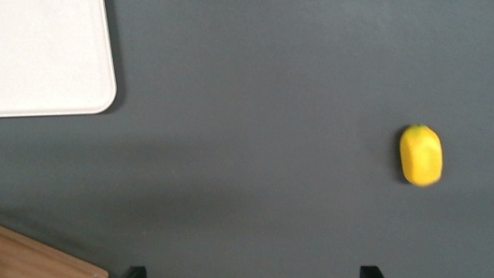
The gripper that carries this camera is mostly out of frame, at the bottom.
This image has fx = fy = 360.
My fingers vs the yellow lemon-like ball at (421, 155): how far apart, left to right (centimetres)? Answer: 19.5 centimetres right
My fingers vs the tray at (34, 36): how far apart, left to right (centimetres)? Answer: 28.2 centimetres left
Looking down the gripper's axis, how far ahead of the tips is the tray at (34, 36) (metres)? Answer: about 0.301 metres
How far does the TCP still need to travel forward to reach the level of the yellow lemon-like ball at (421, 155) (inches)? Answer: about 11.8 inches
